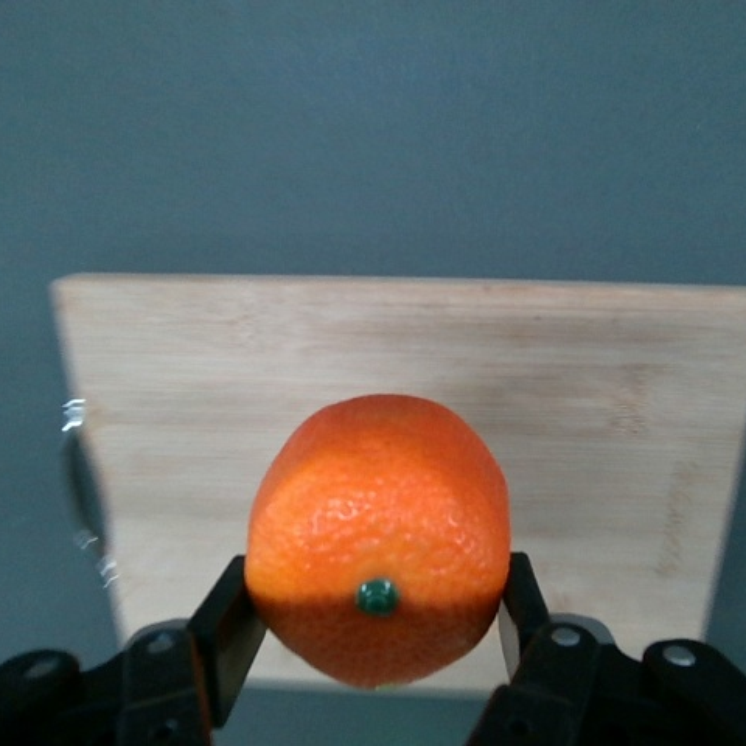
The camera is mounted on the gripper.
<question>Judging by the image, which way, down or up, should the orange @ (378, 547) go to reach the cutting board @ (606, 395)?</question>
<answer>up</answer>
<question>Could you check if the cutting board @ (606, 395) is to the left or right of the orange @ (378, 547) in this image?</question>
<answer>right</answer>
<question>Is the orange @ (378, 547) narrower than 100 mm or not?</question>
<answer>yep</answer>
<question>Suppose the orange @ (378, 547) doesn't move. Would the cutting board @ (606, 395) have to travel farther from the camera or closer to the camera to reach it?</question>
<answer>closer</answer>
